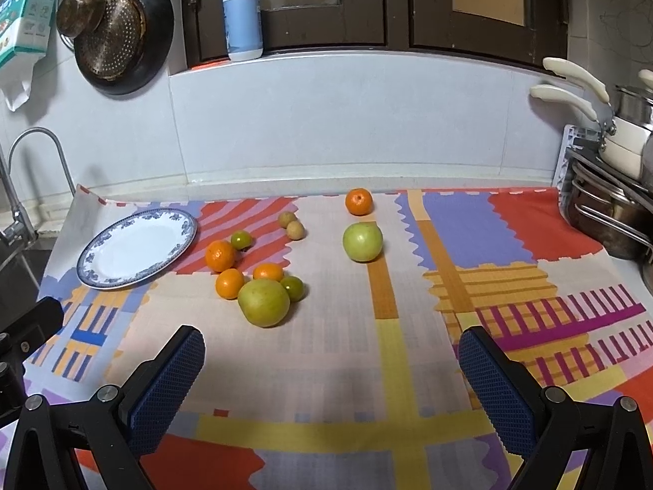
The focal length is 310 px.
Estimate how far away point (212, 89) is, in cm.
43.9
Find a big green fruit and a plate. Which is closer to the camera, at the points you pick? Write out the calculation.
Big green fruit: pixel (264, 301), depth ≈ 28.1 cm
Plate: pixel (136, 247), depth ≈ 42.8 cm
Compare the depths: 28.1 < 42.8
Closer: big green fruit
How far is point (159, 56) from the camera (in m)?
0.386
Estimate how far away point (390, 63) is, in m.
0.419
